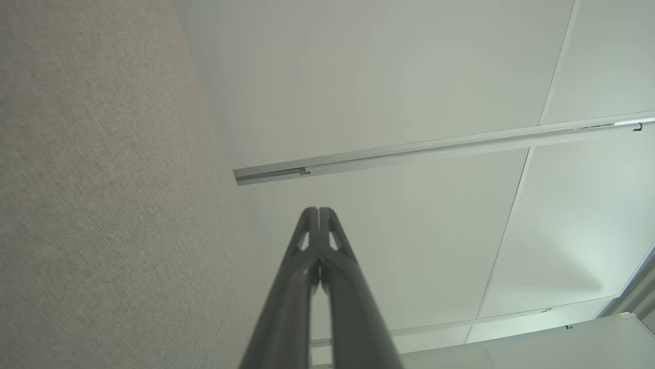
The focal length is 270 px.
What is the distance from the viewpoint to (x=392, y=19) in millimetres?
556

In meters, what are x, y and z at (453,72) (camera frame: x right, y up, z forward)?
(0.285, 0.254, 0.607)

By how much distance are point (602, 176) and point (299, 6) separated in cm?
95.5

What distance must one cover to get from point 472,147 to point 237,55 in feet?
2.00

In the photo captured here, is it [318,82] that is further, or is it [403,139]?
[403,139]

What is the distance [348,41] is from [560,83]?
0.53 metres

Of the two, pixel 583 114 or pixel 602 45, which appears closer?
pixel 602 45

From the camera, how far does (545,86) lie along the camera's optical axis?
63.8 centimetres

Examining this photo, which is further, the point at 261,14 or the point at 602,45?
the point at 602,45

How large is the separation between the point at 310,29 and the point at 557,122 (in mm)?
662

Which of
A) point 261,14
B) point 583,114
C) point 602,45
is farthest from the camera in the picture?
point 583,114

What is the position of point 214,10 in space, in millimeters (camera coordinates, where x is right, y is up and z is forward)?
(-225, 348, 530)

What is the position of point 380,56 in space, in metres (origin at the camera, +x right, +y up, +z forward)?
(0.114, 0.277, 0.584)

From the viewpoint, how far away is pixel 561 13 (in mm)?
568

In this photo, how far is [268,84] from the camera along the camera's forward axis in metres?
0.60

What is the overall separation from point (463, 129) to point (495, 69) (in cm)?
14.6

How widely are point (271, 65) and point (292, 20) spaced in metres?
0.10

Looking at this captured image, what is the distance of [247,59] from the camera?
57.1 cm

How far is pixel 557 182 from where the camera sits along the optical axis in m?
0.77

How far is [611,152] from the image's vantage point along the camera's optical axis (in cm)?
72.3

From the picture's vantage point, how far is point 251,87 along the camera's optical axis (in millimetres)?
598

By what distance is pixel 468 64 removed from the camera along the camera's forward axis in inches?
23.75

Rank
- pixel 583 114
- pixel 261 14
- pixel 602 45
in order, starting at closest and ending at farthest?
pixel 261 14 < pixel 602 45 < pixel 583 114
